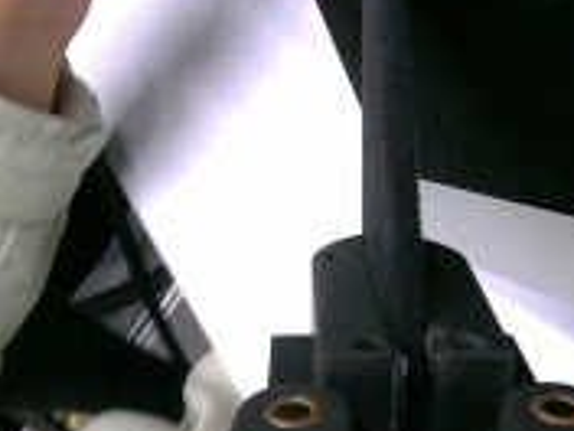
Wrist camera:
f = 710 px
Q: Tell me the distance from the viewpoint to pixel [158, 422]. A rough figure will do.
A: 369 mm
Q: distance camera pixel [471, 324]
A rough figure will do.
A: 80 mm
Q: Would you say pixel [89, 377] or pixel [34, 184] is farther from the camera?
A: pixel [89, 377]
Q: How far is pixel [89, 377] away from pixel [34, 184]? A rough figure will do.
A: 198 mm
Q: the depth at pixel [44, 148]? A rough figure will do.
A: 362 mm
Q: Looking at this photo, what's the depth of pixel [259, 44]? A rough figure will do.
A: 349 mm
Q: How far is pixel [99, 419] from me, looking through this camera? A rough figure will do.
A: 390 mm
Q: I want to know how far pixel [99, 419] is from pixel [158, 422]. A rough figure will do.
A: 42 mm
